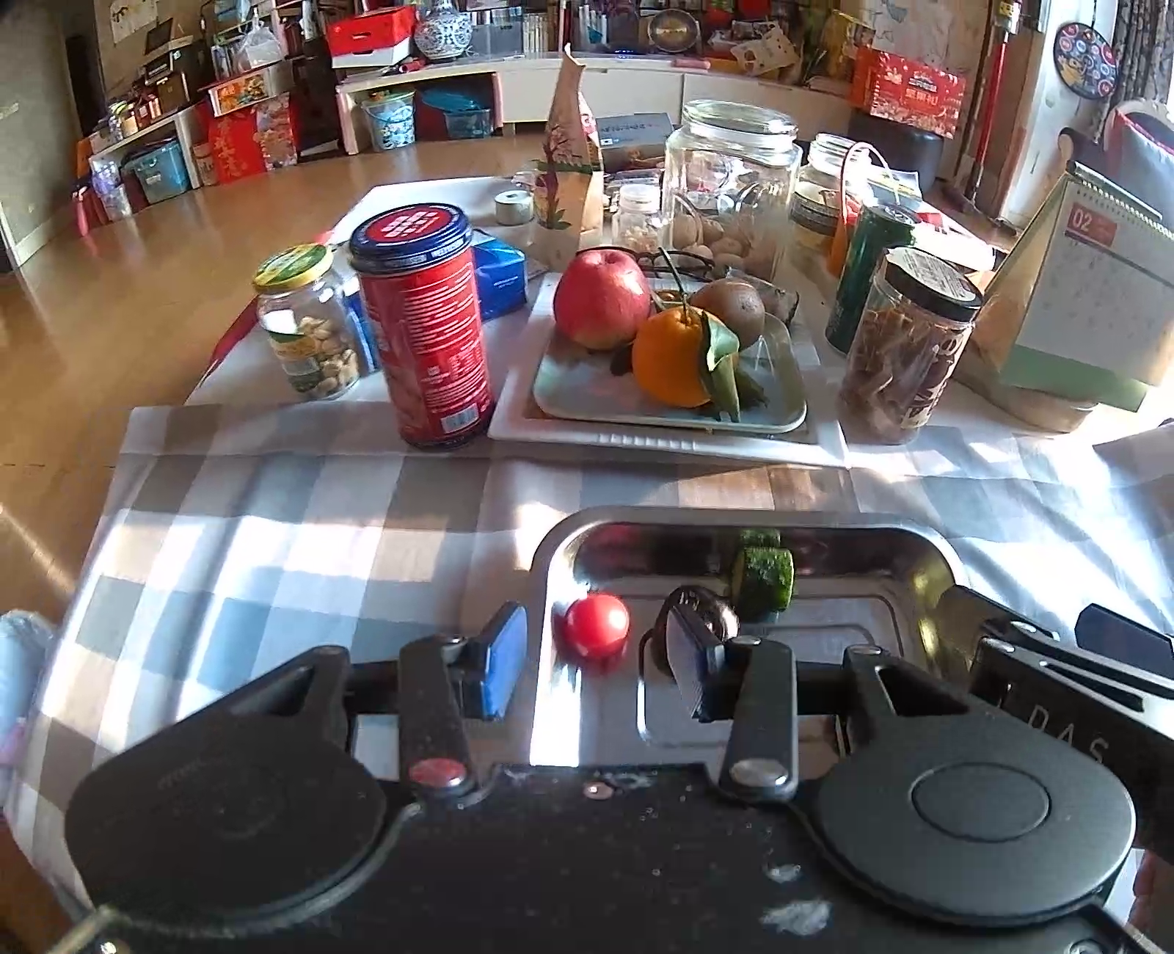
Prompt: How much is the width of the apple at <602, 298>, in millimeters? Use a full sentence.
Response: The breadth of the apple at <602, 298> is about 72 mm.

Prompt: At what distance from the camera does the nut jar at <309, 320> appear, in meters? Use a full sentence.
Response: Looking through the camera, the nut jar at <309, 320> is about 0.353 m away.

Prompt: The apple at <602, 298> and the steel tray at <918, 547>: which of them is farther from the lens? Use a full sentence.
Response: Of the apple at <602, 298> and the steel tray at <918, 547>, the one sitting further away is the apple.

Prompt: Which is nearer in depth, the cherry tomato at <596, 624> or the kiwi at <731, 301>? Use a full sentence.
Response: Comparing how far the cherry tomato at <596, 624> and the kiwi at <731, 301> are from the camera, the nearer is the cherry tomato.

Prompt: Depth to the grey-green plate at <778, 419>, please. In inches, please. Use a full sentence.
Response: The camera sees the grey-green plate at <778, 419> at a depth of 13.9 in.

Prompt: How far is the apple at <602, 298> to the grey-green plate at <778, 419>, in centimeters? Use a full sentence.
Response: The Euclidean distance from the apple at <602, 298> to the grey-green plate at <778, 419> measures 14.6 cm.

